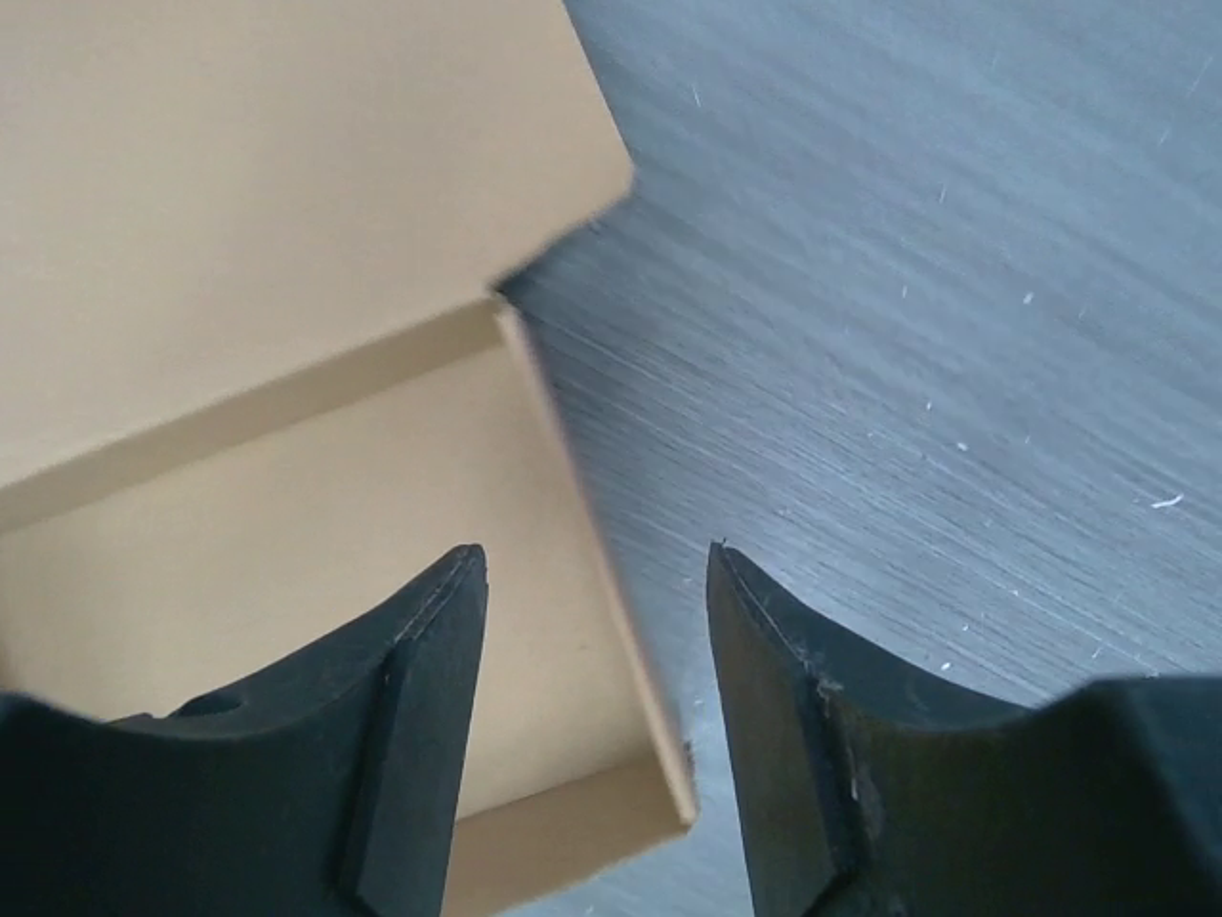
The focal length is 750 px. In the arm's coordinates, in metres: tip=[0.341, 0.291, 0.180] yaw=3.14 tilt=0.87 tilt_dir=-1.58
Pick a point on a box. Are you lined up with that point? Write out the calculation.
Box: at (273, 400)
Going straight down, the gripper lands at: (596, 511)
Gap right in the image ≈ -0.115 m
Gap up in the image ≈ 0.043 m
Image right, in the arm's axes = (cos(yaw), sin(yaw)) = (cos(3.14), sin(3.14)) = (-1.000, 0.002)
Image up, in the arm's axes = (-sin(yaw), cos(yaw)) = (-0.002, -1.000)
Move = gap right × image right + gap up × image up = -0.115 × (-1.000, 0.002) + 0.043 × (-0.002, -1.000) = (0.115, -0.043) m
Goal = tip + move = (0.341, 0.291) + (0.115, -0.043) = (0.456, 0.248) m
Distance to move = √(0.115² + (-0.043)²) = 0.123 m
Lined up (within 0.02 m)? 0.123 ≥ 0.02, so no
